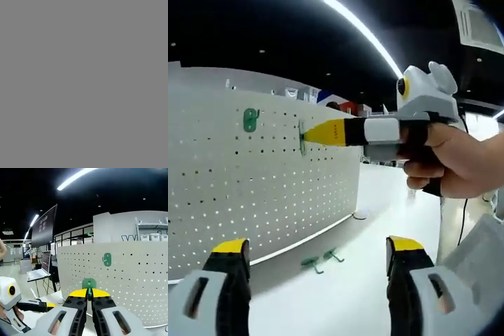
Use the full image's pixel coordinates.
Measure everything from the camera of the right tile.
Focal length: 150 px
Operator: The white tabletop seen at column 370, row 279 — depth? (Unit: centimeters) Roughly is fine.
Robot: Roughly 25 cm from the viewpoint.
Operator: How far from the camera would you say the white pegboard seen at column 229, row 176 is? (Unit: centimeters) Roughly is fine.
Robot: About 21 cm from the camera.
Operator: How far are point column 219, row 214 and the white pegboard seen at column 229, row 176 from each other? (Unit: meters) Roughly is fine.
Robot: Straight line: 0.08 m.
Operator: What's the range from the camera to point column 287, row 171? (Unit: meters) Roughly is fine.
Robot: Somewhere near 0.31 m.
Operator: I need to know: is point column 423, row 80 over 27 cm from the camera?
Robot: no
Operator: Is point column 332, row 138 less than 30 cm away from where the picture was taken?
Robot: yes
